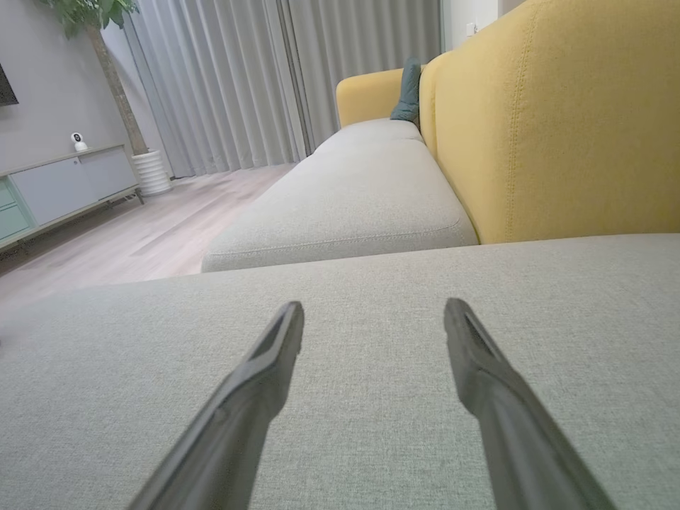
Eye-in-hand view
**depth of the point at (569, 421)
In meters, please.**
roughly 0.2 meters

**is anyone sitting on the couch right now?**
No, nobody is sitting on it.

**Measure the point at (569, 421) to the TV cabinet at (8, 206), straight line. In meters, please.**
roughly 2.8 meters

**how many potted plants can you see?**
Just one

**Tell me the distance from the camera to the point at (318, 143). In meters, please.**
roughly 3.8 meters

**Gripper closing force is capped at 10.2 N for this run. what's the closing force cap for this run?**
The closing force is capped at 10.2 N.

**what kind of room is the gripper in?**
A living room

